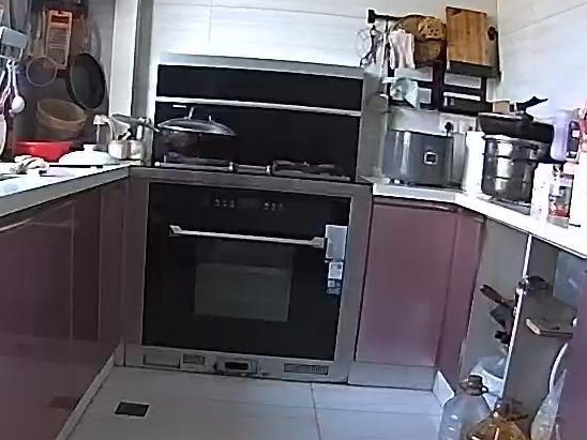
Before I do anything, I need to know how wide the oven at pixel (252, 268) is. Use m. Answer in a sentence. The oven at pixel (252, 268) measures 0.806 m across.
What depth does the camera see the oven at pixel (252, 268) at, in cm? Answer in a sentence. The oven at pixel (252, 268) lies at roughly 242.2 cm from the camera.
